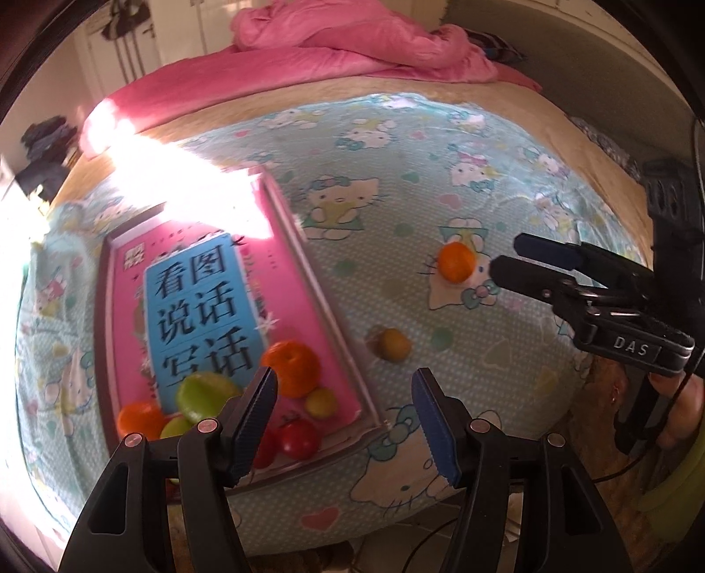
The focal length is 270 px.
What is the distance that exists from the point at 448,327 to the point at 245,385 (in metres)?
0.178

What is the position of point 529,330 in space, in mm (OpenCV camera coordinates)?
(179, 28, 223)

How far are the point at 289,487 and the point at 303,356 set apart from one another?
103 millimetres

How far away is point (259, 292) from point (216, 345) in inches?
2.35

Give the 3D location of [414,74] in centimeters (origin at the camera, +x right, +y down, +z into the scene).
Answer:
(20.4, -68.8, 58.8)

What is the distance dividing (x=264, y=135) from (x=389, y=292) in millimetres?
350

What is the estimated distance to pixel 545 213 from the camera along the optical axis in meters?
0.310

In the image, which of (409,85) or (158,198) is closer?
(158,198)

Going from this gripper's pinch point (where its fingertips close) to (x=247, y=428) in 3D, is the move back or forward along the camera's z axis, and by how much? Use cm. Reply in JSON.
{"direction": "back", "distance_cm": 5.3}

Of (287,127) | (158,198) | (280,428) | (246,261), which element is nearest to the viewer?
(280,428)

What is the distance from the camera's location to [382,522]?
166mm

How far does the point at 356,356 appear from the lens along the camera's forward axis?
188mm

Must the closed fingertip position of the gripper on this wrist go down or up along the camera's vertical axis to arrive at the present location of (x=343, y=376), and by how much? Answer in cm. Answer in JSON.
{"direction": "down", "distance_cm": 2.1}

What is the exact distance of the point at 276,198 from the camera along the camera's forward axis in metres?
0.267

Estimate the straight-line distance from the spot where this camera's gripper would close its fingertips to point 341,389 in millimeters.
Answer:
69

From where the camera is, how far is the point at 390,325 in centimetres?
22.9

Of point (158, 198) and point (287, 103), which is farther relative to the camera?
point (287, 103)

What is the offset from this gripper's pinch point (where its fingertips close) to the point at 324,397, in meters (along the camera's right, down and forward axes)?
(-0.015, 0.030, 0.044)

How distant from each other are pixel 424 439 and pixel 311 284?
15.8cm

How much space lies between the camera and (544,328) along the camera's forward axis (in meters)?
0.221

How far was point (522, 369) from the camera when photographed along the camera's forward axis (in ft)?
0.670

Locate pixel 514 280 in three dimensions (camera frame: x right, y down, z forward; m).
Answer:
(0.092, -0.012, 0.129)

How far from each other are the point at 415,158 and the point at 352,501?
1.370 ft

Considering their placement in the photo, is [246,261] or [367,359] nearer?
[367,359]

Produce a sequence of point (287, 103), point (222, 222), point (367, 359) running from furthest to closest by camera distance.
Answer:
point (287, 103) → point (222, 222) → point (367, 359)

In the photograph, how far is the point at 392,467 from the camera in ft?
0.577

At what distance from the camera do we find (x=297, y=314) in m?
0.222
